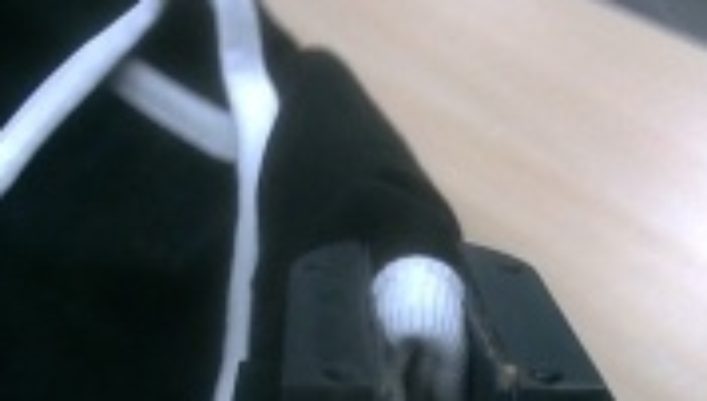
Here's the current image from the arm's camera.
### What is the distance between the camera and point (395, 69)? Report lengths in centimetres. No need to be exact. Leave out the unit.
36

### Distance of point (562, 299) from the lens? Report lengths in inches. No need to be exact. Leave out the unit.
11

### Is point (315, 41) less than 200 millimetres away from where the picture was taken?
No

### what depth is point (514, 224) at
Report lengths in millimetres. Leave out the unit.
302

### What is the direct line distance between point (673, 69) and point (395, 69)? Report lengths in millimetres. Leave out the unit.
116

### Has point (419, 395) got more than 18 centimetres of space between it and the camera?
No

